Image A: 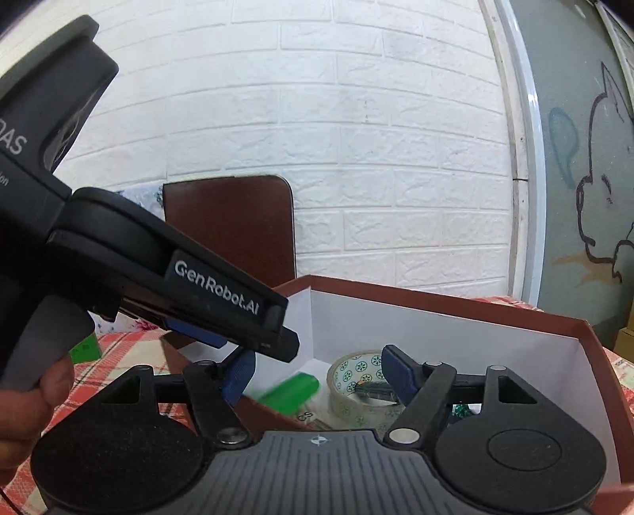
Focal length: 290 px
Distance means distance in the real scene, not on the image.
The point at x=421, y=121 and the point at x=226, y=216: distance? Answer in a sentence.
Measured in 3D, the distance from the point at x=421, y=121 to the point at x=226, y=216 is 34.9 cm.
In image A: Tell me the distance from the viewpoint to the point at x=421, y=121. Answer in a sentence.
The point at x=421, y=121 is at a depth of 41.9 cm.
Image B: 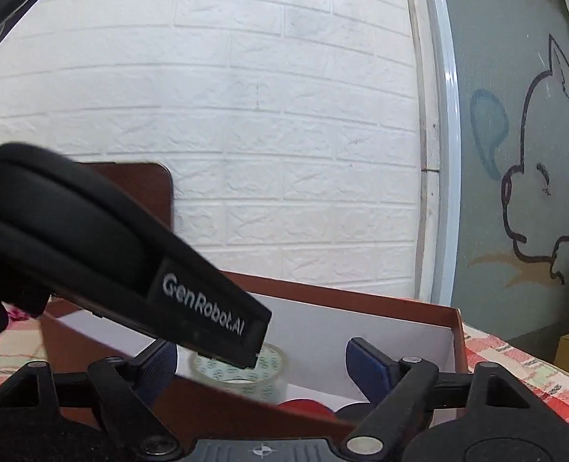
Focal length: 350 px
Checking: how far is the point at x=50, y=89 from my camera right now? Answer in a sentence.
The distance from the camera to the point at x=50, y=89 comes out to 43.6 cm.
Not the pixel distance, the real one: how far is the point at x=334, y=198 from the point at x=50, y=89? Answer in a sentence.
Taking depth into account, the point at x=334, y=198 and the point at x=50, y=89 are 51.5 cm apart.
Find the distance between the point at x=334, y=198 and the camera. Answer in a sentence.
The distance from the camera to the point at x=334, y=198 is 60.6 cm.
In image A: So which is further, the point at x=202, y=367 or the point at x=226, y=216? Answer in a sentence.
Comparing how far the point at x=202, y=367 and the point at x=226, y=216 are from the camera, the farther is the point at x=226, y=216.
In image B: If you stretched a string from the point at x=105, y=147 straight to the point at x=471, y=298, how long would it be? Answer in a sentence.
Measured in 3D, the distance from the point at x=105, y=147 to the point at x=471, y=298 is 79.4 cm.
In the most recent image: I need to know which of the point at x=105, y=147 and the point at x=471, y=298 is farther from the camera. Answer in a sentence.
Of the point at x=105, y=147 and the point at x=471, y=298, the more remote from the camera is the point at x=471, y=298.
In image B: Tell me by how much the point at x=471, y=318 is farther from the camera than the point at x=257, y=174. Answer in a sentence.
Relative to the camera, the point at x=471, y=318 is deeper than the point at x=257, y=174 by 16.7 cm.
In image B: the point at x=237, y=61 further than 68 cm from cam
Nope.
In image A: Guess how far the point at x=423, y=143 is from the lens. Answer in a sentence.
By my estimate, the point at x=423, y=143 is 42.8 cm from the camera.
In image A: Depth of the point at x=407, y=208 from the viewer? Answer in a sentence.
From the lens, the point at x=407, y=208 is about 44.9 cm away.
